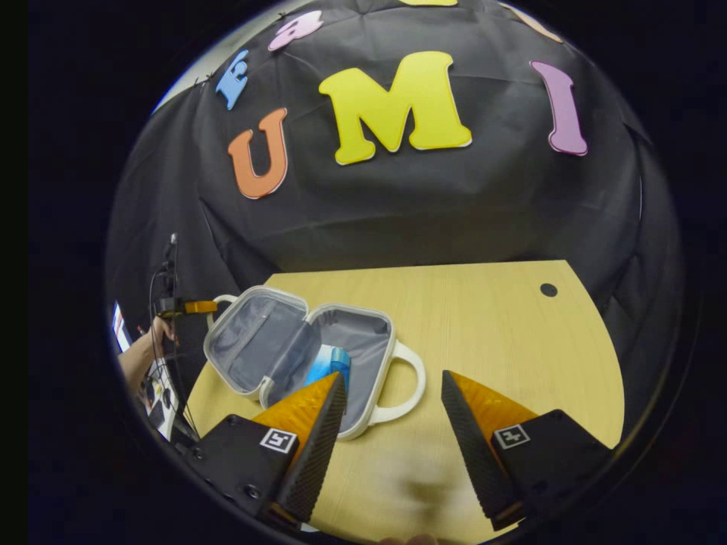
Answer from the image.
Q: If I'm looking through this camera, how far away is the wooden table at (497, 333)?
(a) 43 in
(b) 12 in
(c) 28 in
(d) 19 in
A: (d) 19 in
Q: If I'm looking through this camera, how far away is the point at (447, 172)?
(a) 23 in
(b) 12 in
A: (a) 23 in
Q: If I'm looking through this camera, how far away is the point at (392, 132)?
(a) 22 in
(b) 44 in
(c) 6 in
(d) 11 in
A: (a) 22 in
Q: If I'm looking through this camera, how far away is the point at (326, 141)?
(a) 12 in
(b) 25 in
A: (b) 25 in
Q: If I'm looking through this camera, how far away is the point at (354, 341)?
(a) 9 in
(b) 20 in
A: (b) 20 in
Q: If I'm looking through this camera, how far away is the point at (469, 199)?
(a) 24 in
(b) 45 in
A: (a) 24 in
